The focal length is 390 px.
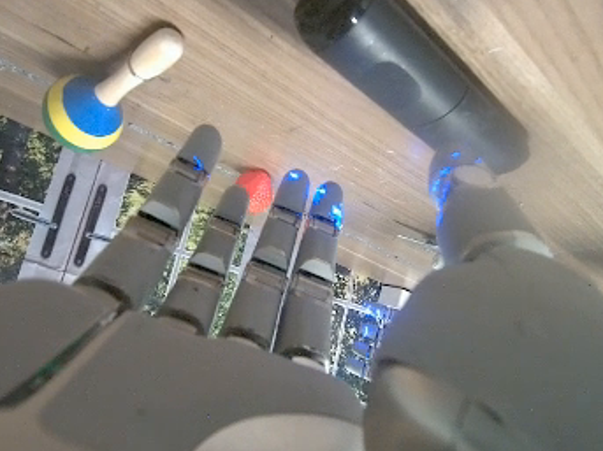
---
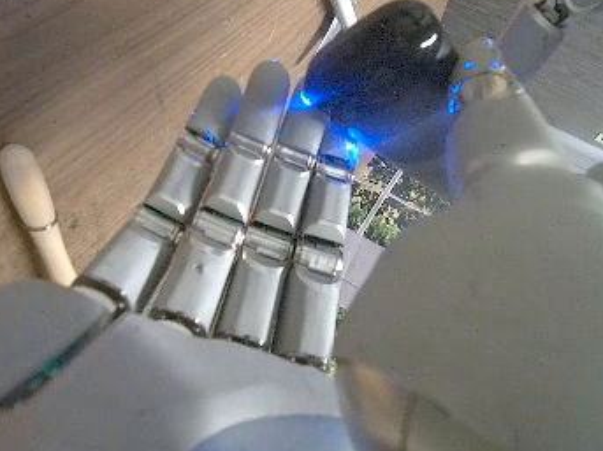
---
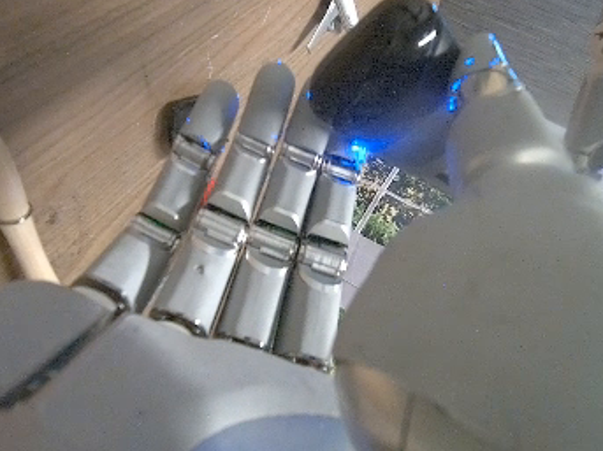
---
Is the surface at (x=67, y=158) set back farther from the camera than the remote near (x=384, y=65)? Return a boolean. True
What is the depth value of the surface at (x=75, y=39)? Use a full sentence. The depth at the surface at (x=75, y=39) is 8.0 in.
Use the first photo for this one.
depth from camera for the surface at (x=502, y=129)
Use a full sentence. The distance from the camera to the surface at (x=502, y=129) is 7.6 in.
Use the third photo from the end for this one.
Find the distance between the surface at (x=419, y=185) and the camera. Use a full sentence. From where the picture was taken, the surface at (x=419, y=185) is about 12.4 in away.
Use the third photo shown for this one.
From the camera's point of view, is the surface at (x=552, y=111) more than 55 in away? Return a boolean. True
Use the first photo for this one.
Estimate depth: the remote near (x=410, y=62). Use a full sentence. The depth of the remote near (x=410, y=62) is 6.4 in.
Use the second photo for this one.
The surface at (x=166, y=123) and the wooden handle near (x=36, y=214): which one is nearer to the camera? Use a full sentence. The surface at (x=166, y=123) and the wooden handle near (x=36, y=214) differ in depth, and the closer of them is the wooden handle near (x=36, y=214).
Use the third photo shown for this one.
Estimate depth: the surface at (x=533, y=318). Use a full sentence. The depth of the surface at (x=533, y=318) is 2.1 in.
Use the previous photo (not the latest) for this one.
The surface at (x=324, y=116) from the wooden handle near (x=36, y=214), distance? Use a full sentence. Going straight from the surface at (x=324, y=116) to the wooden handle near (x=36, y=214) covers 7.0 in.
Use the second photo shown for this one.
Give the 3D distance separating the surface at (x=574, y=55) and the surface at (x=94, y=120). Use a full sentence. Going straight from the surface at (x=574, y=55) to the surface at (x=94, y=120) covers 83.7 in.
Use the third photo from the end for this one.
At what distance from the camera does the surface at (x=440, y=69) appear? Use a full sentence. In camera coordinates, the surface at (x=440, y=69) has a depth of 6.6 in.
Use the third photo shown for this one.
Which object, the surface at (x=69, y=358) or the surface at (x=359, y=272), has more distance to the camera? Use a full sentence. Of the surface at (x=69, y=358) and the surface at (x=359, y=272), the one sitting further away is the surface at (x=359, y=272).
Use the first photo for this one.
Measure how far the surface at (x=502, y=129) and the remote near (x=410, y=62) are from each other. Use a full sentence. The distance separating the surface at (x=502, y=129) and the remote near (x=410, y=62) is roughly 2.5 in.
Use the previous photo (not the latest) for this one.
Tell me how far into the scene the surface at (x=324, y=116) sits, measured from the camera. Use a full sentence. The estimated depth of the surface at (x=324, y=116) from the camera is 5.3 in.
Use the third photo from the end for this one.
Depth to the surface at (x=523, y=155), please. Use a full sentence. From the lens, the surface at (x=523, y=155) is about 8.2 in away.
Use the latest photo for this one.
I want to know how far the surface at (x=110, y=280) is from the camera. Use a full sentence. The surface at (x=110, y=280) appears at a camera distance of 3.5 in.
